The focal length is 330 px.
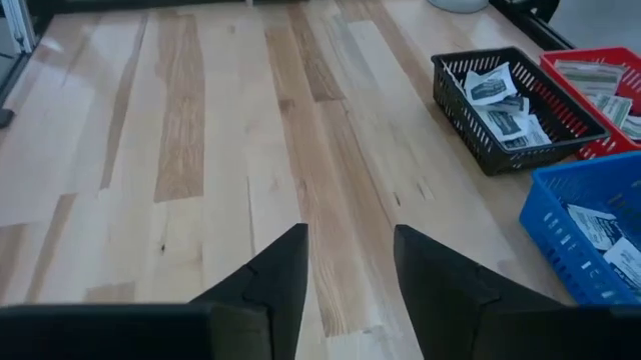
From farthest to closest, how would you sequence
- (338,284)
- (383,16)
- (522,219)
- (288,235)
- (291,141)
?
(383,16) > (291,141) > (522,219) > (338,284) > (288,235)

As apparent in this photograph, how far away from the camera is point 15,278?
0.254m

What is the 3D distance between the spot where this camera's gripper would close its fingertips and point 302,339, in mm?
158

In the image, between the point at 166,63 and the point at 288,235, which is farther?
the point at 166,63

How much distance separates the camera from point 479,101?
370mm

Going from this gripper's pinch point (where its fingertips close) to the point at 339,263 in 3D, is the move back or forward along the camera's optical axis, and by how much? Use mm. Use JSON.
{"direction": "forward", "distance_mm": 159}

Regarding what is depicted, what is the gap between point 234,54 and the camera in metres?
0.455

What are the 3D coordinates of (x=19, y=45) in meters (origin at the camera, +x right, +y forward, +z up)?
(-0.421, 0.447, 0.189)

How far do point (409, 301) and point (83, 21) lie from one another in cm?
64.0

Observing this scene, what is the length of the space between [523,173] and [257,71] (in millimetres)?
339

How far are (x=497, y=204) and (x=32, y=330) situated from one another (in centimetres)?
33.8

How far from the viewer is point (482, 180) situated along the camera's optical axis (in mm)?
327

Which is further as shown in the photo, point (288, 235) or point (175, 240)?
point (175, 240)

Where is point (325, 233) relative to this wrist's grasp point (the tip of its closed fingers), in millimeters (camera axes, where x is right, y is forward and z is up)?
(-9, 176, -27)

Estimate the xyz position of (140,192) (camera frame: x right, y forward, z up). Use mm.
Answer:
(-173, 308, -11)

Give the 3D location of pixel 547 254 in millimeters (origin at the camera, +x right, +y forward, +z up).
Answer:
(189, 271, -62)

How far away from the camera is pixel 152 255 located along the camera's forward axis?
26.9 cm

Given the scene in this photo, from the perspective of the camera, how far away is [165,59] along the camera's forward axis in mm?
444

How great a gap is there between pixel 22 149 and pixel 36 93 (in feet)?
0.327

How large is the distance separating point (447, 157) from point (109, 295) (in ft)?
1.089

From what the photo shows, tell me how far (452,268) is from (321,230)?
0.218 m

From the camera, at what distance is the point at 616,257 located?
0.854ft

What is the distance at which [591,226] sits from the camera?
283 millimetres

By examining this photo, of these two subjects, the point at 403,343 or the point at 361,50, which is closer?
the point at 403,343

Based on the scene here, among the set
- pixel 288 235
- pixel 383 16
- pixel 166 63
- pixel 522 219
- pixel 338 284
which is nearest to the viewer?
pixel 288 235

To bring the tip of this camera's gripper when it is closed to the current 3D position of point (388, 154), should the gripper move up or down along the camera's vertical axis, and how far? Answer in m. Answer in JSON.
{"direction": "up", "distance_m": 0.047}

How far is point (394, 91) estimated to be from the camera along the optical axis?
16.22 inches
